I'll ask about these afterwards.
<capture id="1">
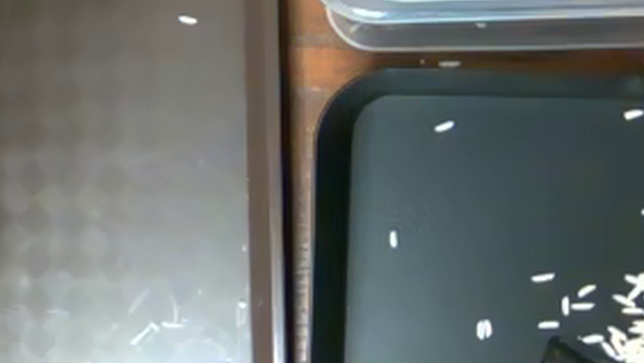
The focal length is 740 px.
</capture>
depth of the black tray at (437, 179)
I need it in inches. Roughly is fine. 11 inches
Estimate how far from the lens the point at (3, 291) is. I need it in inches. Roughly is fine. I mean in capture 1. 12 inches
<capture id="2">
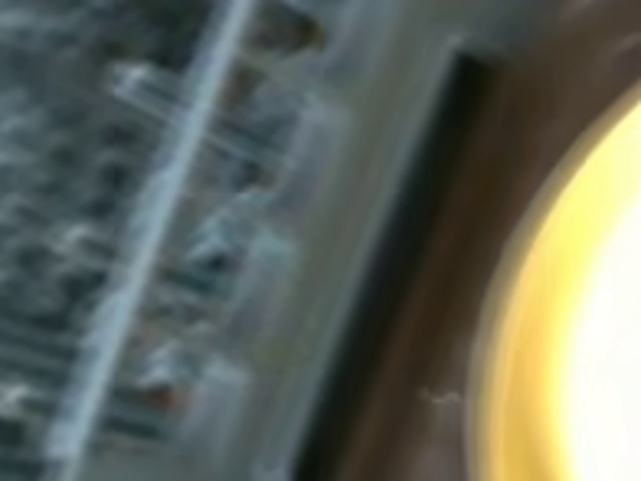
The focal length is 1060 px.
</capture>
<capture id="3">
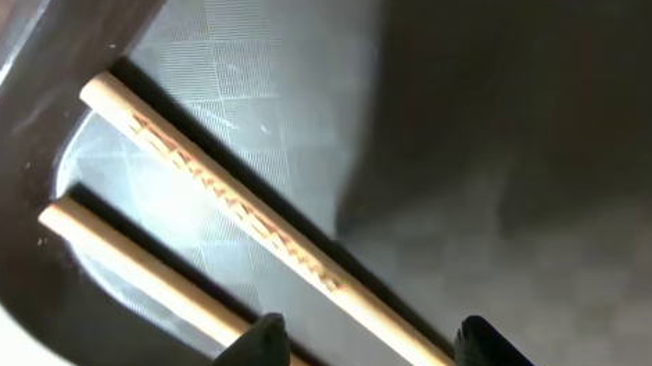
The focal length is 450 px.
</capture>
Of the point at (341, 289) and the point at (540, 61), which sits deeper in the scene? the point at (341, 289)
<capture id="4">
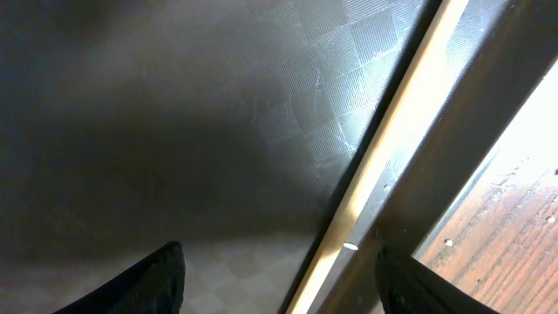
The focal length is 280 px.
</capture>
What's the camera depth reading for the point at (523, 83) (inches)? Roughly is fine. 3 inches
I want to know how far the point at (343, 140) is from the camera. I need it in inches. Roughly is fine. 4 inches
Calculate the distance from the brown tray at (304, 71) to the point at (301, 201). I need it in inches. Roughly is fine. 2 inches
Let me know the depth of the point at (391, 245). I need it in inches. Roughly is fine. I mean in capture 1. 11 inches
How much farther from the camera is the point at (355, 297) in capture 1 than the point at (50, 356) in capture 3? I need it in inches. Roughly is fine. 7 inches
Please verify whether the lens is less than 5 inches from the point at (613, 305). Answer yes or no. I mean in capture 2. no
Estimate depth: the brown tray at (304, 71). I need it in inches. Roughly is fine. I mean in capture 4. 3 inches
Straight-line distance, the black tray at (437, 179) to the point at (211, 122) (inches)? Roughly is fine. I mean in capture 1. 3 inches
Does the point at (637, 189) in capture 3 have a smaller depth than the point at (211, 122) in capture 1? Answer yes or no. yes
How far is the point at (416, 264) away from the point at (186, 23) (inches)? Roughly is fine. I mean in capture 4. 4 inches
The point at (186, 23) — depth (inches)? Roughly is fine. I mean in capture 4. 3 inches
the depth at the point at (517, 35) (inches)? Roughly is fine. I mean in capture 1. 10 inches
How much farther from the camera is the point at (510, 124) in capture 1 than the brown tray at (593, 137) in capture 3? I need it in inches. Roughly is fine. 7 inches
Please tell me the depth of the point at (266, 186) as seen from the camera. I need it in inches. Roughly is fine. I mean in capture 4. 4 inches
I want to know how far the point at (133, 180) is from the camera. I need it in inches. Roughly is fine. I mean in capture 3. 5 inches
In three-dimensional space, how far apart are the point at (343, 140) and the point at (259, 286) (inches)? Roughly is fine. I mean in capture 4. 3 inches
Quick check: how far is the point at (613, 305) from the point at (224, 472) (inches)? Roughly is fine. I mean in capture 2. 5 inches
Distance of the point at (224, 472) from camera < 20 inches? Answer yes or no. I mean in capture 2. yes
